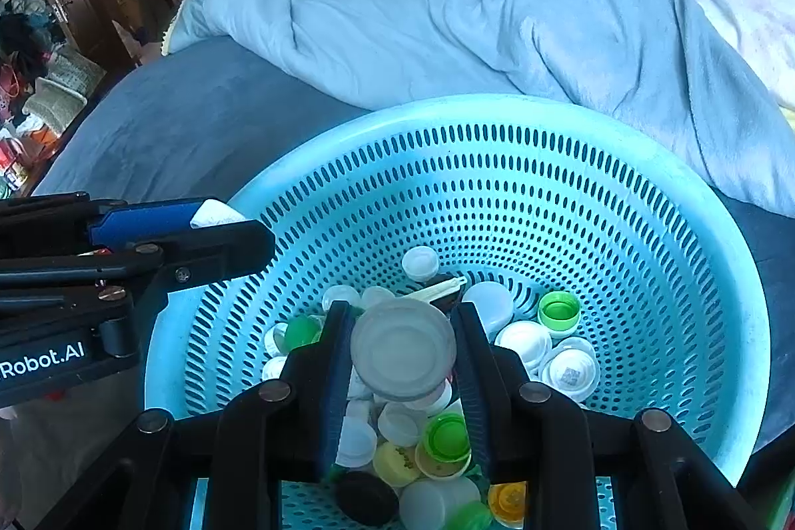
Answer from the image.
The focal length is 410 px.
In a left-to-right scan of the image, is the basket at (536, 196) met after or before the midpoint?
after

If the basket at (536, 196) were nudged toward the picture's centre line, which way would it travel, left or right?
left

